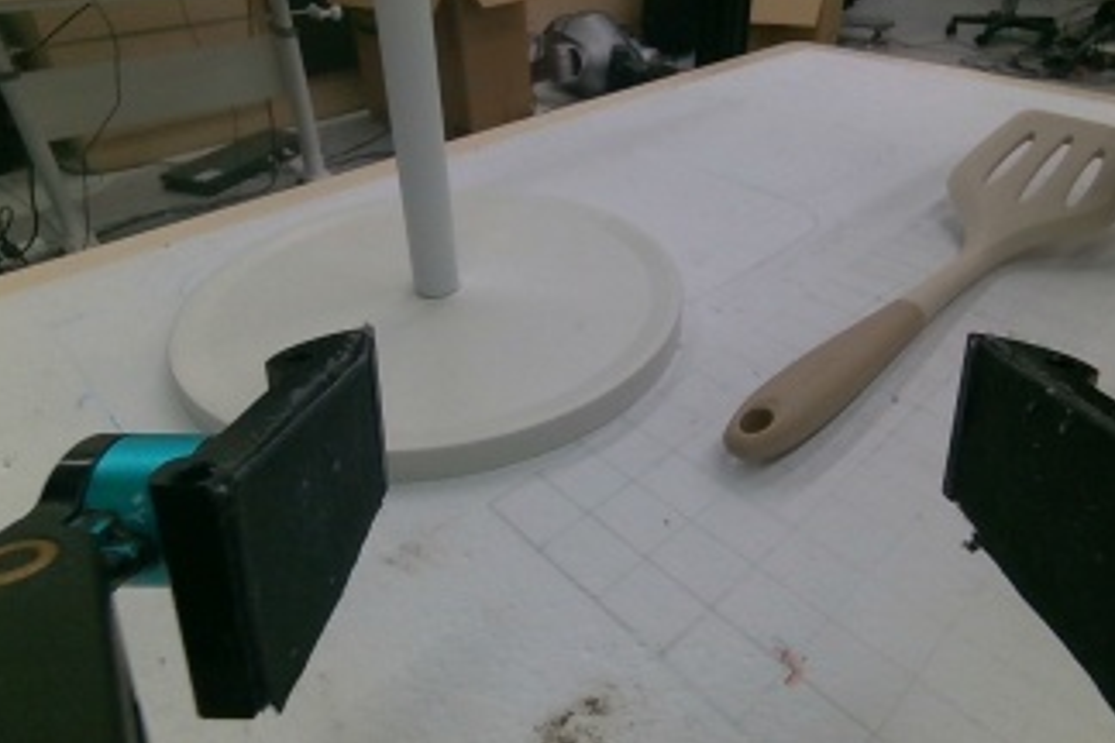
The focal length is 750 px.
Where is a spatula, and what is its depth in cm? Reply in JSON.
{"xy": [1041, 187], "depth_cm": 36.7}
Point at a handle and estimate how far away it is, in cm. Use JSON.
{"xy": [820, 380], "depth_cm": 25.7}
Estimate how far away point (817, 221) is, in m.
0.398
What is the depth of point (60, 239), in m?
1.678
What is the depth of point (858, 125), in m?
0.529
